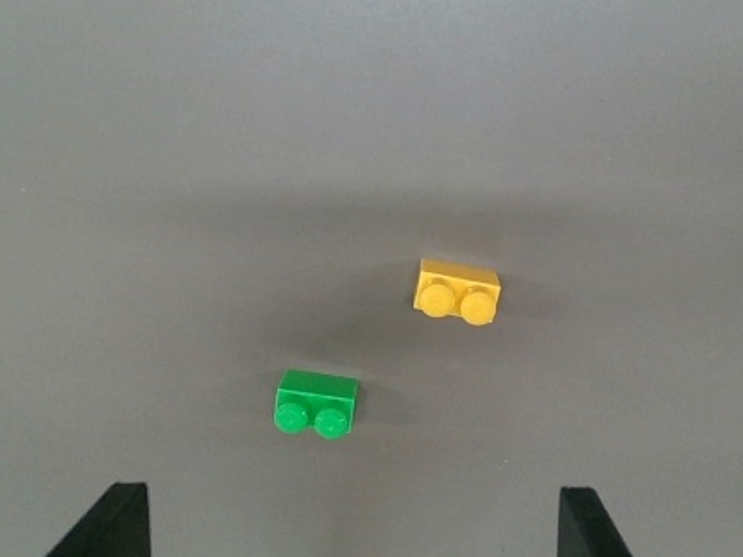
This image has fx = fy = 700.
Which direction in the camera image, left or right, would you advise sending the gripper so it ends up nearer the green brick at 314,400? left
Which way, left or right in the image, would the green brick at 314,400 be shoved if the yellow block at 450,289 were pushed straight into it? left
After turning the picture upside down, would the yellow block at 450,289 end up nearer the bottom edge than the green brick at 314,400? yes
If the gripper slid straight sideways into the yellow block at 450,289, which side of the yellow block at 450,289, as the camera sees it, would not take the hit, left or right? right
